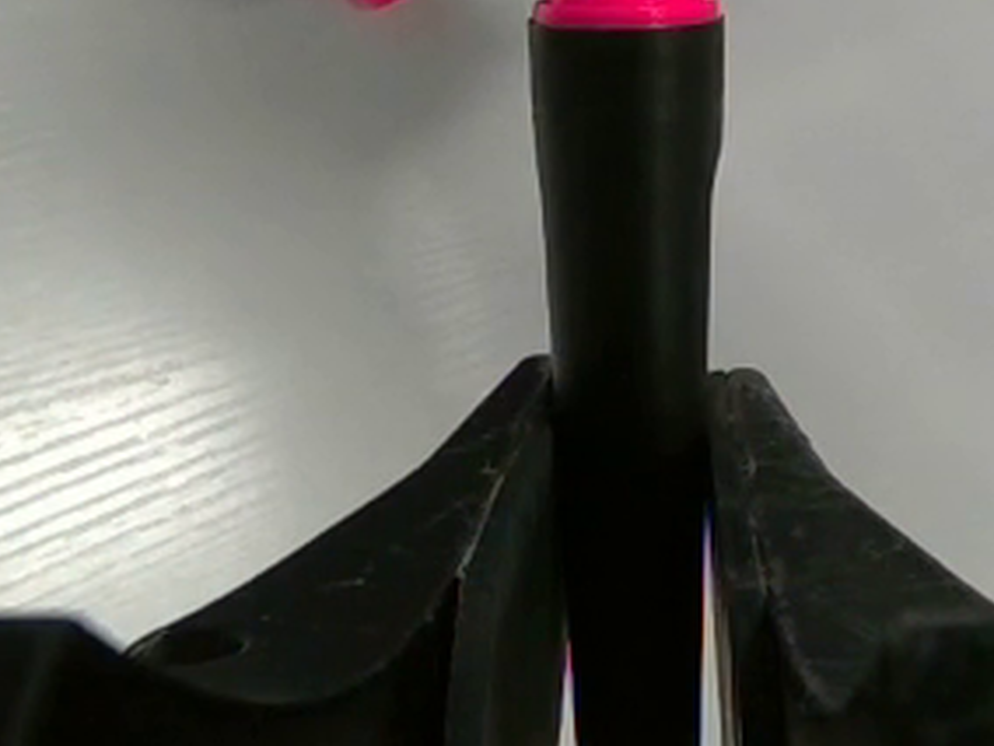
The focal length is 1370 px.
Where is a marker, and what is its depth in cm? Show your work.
Location: (628, 29)
Endpoints: (547, 253), (708, 253)
Size in the image = 708 − 547 = 161 px
Physical size ≈ 1.4 cm
Depth = focal length × physical size / size in the image = 1370 × 1.4 / 161 = 11.9 cm
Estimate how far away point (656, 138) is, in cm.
11.5
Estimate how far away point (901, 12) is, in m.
0.524
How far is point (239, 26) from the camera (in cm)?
36.6
